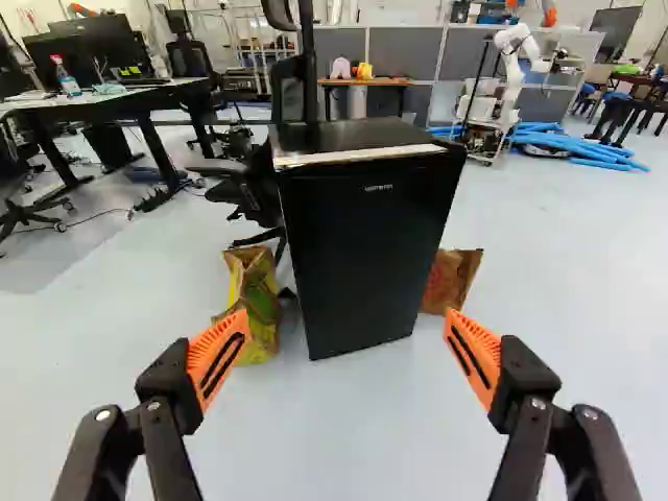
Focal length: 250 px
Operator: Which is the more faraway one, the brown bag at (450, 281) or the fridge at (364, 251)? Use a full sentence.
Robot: In this photo, of the brown bag at (450, 281) and the fridge at (364, 251), the more distant one is the brown bag.
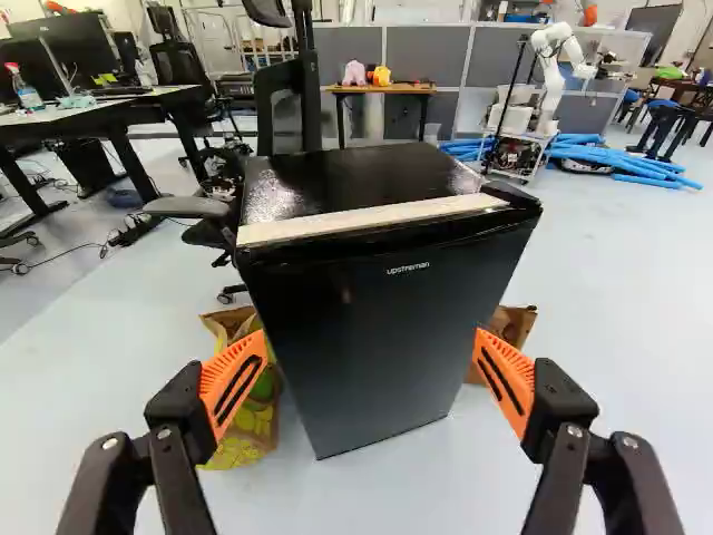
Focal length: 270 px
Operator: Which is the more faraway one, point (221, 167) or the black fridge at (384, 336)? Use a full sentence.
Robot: In this photo, of point (221, 167) and the black fridge at (384, 336), the more distant one is point (221, 167).
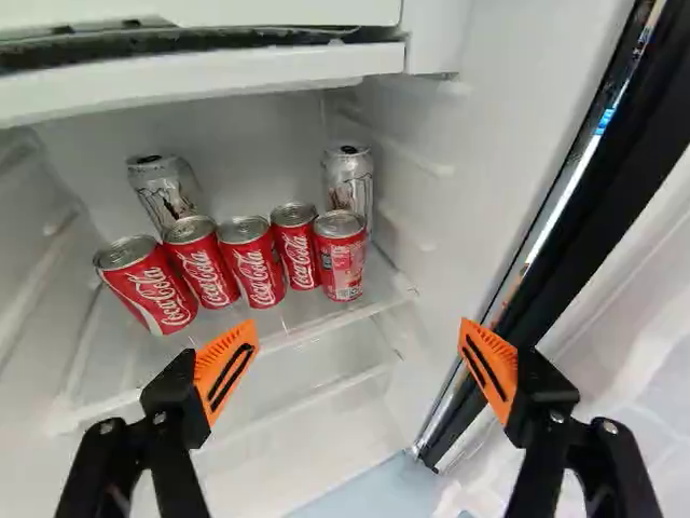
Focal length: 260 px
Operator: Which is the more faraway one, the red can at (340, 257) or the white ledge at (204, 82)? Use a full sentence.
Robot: In this photo, of the red can at (340, 257) and the white ledge at (204, 82), the more distant one is the red can.
